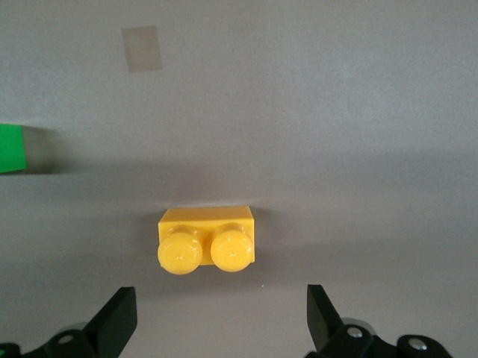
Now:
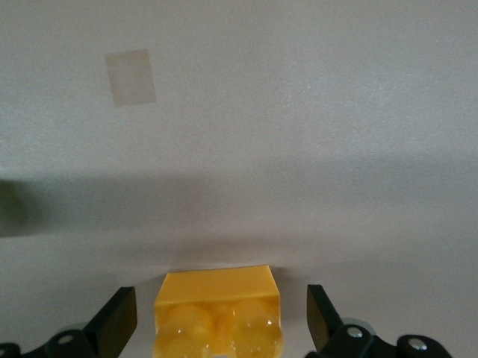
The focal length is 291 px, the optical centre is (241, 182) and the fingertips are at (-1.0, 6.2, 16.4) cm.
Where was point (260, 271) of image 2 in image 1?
[241, 209]
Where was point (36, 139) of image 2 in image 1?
[65, 96]
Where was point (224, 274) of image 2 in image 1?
[213, 209]
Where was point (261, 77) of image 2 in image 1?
[248, 52]
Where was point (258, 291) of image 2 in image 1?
[238, 218]
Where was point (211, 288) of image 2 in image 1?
[202, 217]
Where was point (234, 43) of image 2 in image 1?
[227, 23]
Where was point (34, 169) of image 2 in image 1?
[64, 121]
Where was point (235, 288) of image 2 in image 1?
[221, 217]
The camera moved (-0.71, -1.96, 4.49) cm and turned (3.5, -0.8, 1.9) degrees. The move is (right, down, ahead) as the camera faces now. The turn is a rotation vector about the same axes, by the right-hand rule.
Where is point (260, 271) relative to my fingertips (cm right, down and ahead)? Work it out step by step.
In image 1: (241, 209)
Lens distortion: small
With the camera's turn undone = (241, 209) rotated by (-3.5, 0.8, -1.9) degrees = (246, 227)
Parallax in y = 227 - 271 = -44 px
Pixels from centre = 227 - 182 = 45 px
Depth = (focal length · move down - pixels from centre · move ahead) / parallax = (291 · (-1.96) - 45 · 4.49) / (-44) = (-570.36 - 202.05) / (-44) = -772.41 / (-44) = 17.6 cm
Right of the camera = (x - centre x) · depth / focal length = (260 - 241) · 17.6 / 291 = 1.1 cm
Down from the camera = (y - centre y) · depth / focal length = (271 - 182) · 17.6 / 291 = 5.4 cm
Offset = (right, down, depth) - fingertips = (1.1, 5.4, 17.6) - (-1.0, 6.2, 16.4) = (2.1, -0.8, 1.2) cm
Would the fingertips close on that exact spot? maybe
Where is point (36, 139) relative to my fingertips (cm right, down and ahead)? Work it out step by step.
In image 1: (65, 96)
Lens distortion: small
With the camera's turn undone = (65, 96) rotated by (-3.5, 0.8, -1.9) degrees = (71, 121)
Parallax in x = 71 - 36 = 35 px
Pixels from centre = 71 - 241 = -170 px
Depth = (focal length · move right - pixels from centre · move ahead) / parallax = (291 · (-0.71) - (-170) · 4.49) / 35 = (-206.61 - (-763.3)) / 35 = 556.69 / 35 = 15.9 cm
Right of the camera ≈ -11.4 cm
Down from the camera ≈ -2.4 cm
Offset = (right, down, depth) - fingertips = (-11.4, -2.4, 15.9) - (-1.0, 6.2, 16.4) = (-10.4, -8.6, -0.5) cm
Would the fingertips close on that exact spot? no
